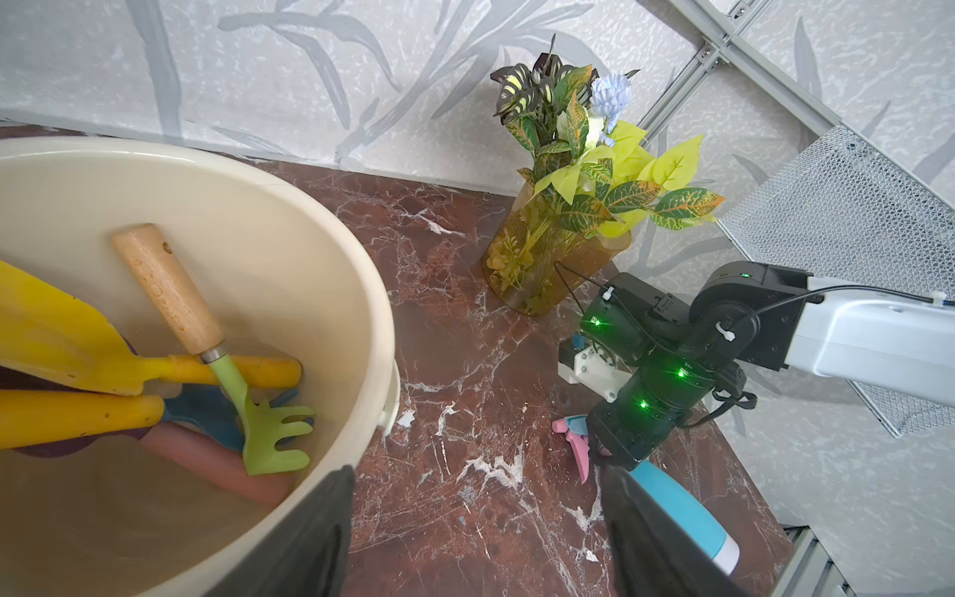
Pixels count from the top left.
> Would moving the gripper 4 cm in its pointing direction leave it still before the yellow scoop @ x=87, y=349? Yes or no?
yes
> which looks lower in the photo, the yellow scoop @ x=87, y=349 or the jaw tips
the jaw tips
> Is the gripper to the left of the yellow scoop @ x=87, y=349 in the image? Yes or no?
no
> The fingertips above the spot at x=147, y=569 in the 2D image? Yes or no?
yes
